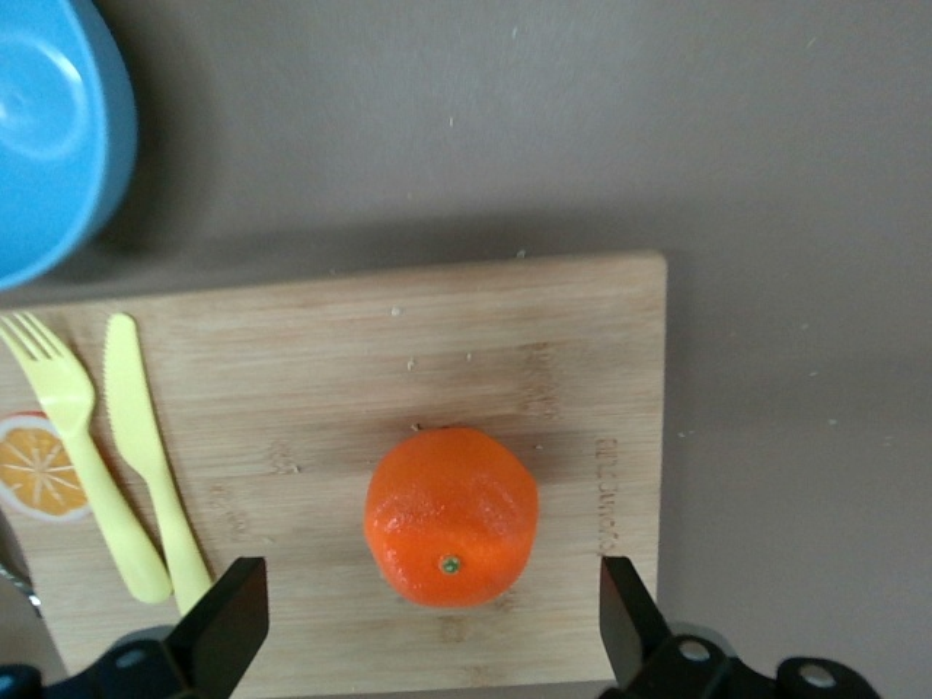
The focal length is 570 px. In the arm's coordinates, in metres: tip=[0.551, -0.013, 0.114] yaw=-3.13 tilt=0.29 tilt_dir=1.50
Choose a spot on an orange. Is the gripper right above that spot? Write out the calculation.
Orange: pixel (449, 516)
Spot straight below the gripper: (448, 448)
Offset right in the image ≈ 0.002 m
Offset up in the image ≈ -0.017 m
Image right, in the arm's axes = (cos(yaw), sin(yaw)) = (cos(-3.13), sin(-3.13)) = (-1.000, -0.012)
Image up, in the arm's axes = (-sin(yaw), cos(yaw)) = (0.012, -1.000)
Move = offset right · image right + offset up · image up = 0.002 · (-1.000, -0.012) + (-0.017) · (0.012, -1.000) = (-0.002, 0.017) m
Target = tip + move = (0.551, -0.013) + (-0.002, 0.017) = (0.549, 0.004) m
Distance to move = √((-0.002)² + 0.017²) = 0.017 m
Lined up (within 0.02 m)? 0.017 < 0.02, so yes
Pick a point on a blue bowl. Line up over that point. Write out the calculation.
Blue bowl: pixel (51, 131)
Spot straight below the gripper: (448, 448)
Offset right in the image ≈ -0.150 m
Offset up in the image ≈ 0.123 m
Image right, in the arm's axes = (cos(yaw), sin(yaw)) = (cos(-3.13), sin(-3.13)) = (-1.000, -0.012)
Image up, in the arm's axes = (-sin(yaw), cos(yaw)) = (0.012, -1.000)
Move = offset right · image right + offset up · image up = -0.150 · (-1.000, -0.012) + 0.123 · (0.012, -1.000) = (0.151, -0.121) m
Target = tip + move = (0.551, -0.013) + (0.151, -0.121) = (0.702, -0.134) m
Distance to move = √(0.151² + (-0.121)²) = 0.193 m
Already lined up (within 0.02 m)? 0.193 ≥ 0.02, so no
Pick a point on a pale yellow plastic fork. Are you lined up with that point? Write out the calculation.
Pale yellow plastic fork: pixel (73, 453)
Spot straight below the gripper: (448, 448)
Offset right in the image ≈ -0.173 m
Offset up in the image ≈ -0.014 m
Image right, in the arm's axes = (cos(yaw), sin(yaw)) = (cos(-3.13), sin(-3.13)) = (-1.000, -0.012)
Image up, in the arm's axes = (-sin(yaw), cos(yaw)) = (0.012, -1.000)
Move = offset right · image right + offset up · image up = -0.173 · (-1.000, -0.012) + (-0.014) · (0.012, -1.000) = (0.173, 0.016) m
Target = tip + move = (0.551, -0.013) + (0.173, 0.016) = (0.724, 0.003) m
Distance to move = √(0.173² + 0.016²) = 0.174 m
Lined up (within 0.02 m)? 0.174 ≥ 0.02, so no
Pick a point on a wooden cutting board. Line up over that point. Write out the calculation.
Wooden cutting board: pixel (366, 379)
Spot straight below the gripper: (448, 448)
Offset right in the image ≈ -0.038 m
Offset up in the image ≈ 0.016 m
Image right, in the arm's axes = (cos(yaw), sin(yaw)) = (cos(-3.13), sin(-3.13)) = (-1.000, -0.012)
Image up, in the arm's axes = (-sin(yaw), cos(yaw)) = (0.012, -1.000)
Move = offset right · image right + offset up · image up = -0.038 · (-1.000, -0.012) + 0.016 · (0.012, -1.000) = (0.038, -0.016) m
Target = tip + move = (0.551, -0.013) + (0.038, -0.016) = (0.589, -0.029) m
Distance to move = √(0.038² + (-0.016)²) = 0.041 m
Already lined up (within 0.02 m)? 0.041 ≥ 0.02, so no
